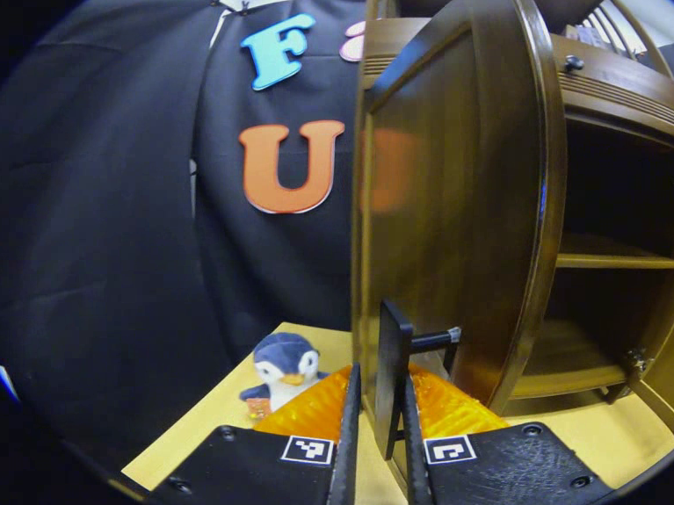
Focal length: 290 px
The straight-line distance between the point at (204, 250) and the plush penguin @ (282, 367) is 644 millimetres.
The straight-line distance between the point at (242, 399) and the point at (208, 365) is 548 millimetres.
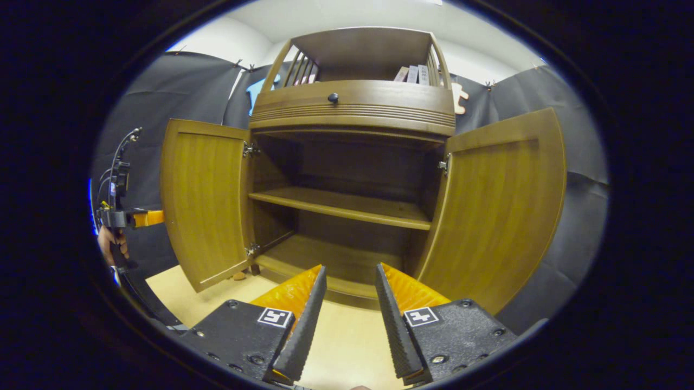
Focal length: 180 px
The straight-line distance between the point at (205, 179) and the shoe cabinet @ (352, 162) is 507 millimetres.
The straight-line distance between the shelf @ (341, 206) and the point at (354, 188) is 229 millimetres.
